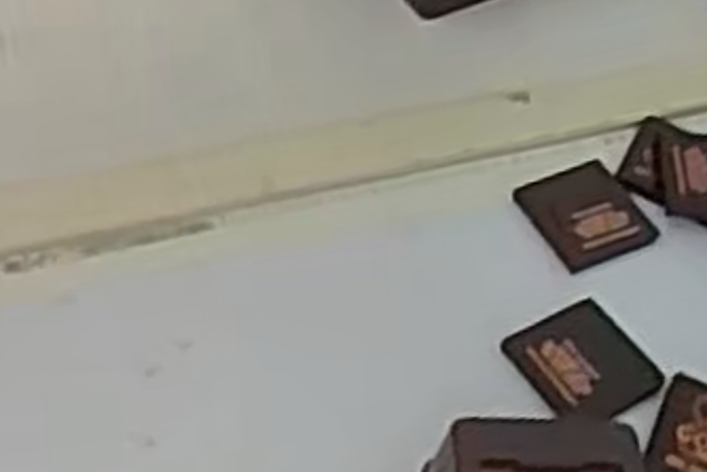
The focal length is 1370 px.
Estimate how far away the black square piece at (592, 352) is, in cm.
38.7
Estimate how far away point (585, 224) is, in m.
0.422
